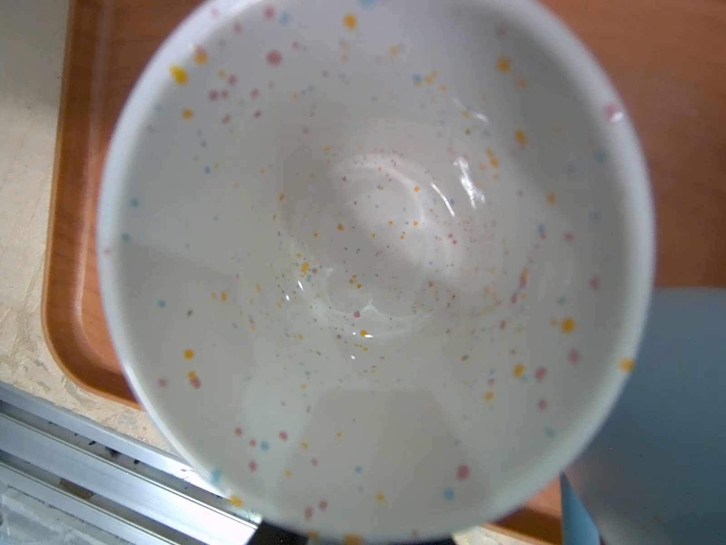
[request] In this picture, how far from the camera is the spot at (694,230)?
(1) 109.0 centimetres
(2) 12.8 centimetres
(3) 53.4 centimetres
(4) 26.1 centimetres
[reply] 2
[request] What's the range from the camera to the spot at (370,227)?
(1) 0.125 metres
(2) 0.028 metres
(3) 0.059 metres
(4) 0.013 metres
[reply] 1
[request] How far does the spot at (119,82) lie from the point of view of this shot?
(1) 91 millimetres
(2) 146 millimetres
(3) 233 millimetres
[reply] 2
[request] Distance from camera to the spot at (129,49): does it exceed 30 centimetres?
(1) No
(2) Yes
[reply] 1
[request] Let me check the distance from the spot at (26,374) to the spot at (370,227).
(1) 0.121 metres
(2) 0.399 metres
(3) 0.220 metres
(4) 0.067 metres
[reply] 3
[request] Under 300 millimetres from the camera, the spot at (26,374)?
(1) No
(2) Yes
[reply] 2
